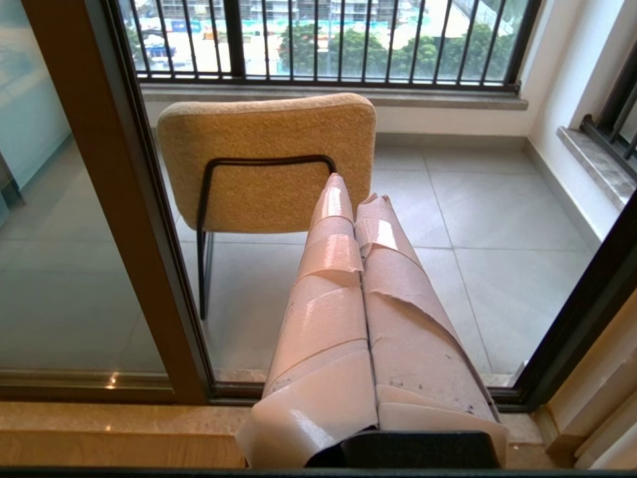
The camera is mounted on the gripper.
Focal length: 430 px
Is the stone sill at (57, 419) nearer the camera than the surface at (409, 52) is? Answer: Yes
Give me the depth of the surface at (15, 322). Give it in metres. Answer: About 0.998 m
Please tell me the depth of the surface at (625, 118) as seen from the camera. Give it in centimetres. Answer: About 177.2 cm
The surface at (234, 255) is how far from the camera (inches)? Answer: About 66.9 in
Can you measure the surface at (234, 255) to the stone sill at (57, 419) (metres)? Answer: About 0.793 m
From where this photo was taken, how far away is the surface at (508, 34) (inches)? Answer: About 82.0 in
